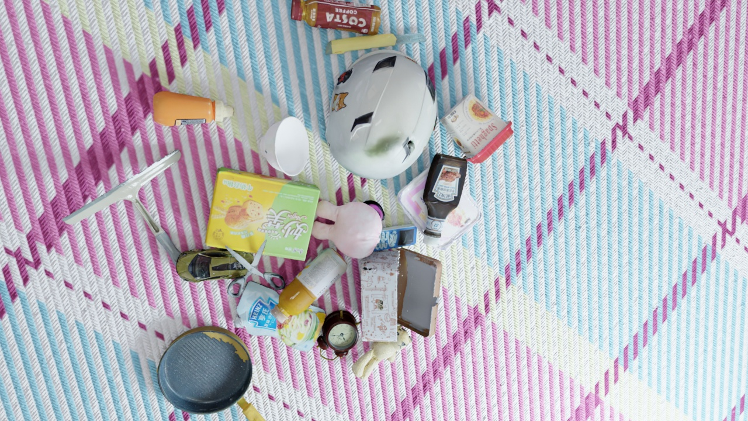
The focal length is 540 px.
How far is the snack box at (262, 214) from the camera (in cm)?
111.0
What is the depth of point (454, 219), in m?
1.164
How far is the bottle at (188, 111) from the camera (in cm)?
104.6
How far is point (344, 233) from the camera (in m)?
1.117
